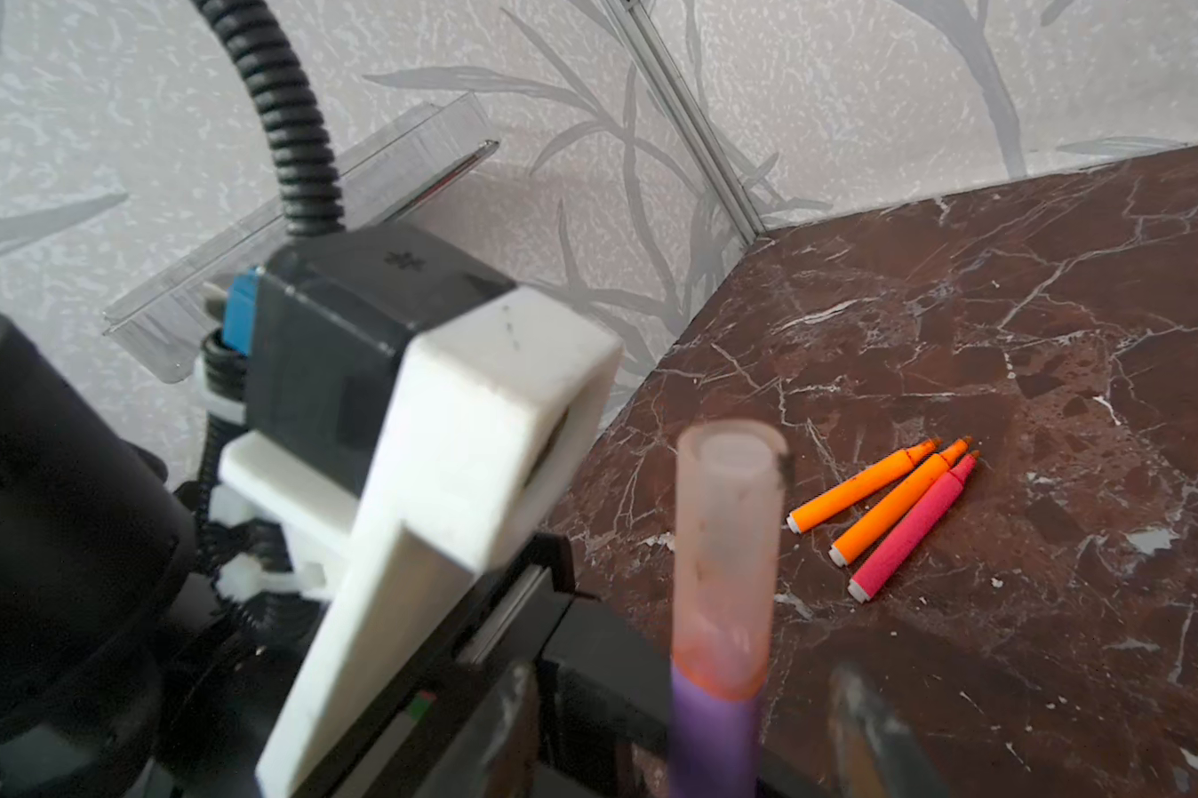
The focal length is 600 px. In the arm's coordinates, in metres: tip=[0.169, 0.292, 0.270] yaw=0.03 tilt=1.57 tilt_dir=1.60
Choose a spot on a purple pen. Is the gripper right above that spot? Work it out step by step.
Purple pen: pixel (715, 768)
Where the gripper would land: (667, 688)
Error right in the image ≈ 0.001 m
Error up in the image ≈ -0.005 m
Image right, in the arm's axes = (cos(yaw), sin(yaw)) = (cos(0.03), sin(0.03)) = (1.000, 0.030)
Image up, in the arm's axes = (-sin(yaw), cos(yaw)) = (-0.030, 1.000)
Move = error right × image right + error up × image up = 0.001 × (1.000, 0.030) + (-0.005) × (-0.030, 1.000) = (0.001, -0.005) m
Target = tip + move = (0.169, 0.292) + (0.001, -0.005) = (0.170, 0.287) m
Length of the move = √(0.001² + (-0.005)²) = 0.005 m
Lined up (within 0.02 m)? 0.005 < 0.02, so yes
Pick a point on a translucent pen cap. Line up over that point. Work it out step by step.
Translucent pen cap: pixel (724, 546)
Where the gripper would land: (667, 688)
Error right in the image ≈ 0.022 m
Error up in the image ≈ 0.000 m
Image right, in the arm's axes = (cos(yaw), sin(yaw)) = (cos(0.03), sin(0.03)) = (1.000, 0.030)
Image up, in the arm's axes = (-sin(yaw), cos(yaw)) = (-0.030, 1.000)
Move = error right × image right + error up × image up = 0.022 × (1.000, 0.030) + 0.000 × (-0.030, 1.000) = (0.022, 0.001) m
Target = tip + move = (0.169, 0.292) + (0.022, 0.001) = (0.191, 0.293) m
Length of the move = √(0.022² + 0.001²) = 0.022 m
Lined up before the move (within 0.02 m)? 0.022 ≥ 0.02, so no
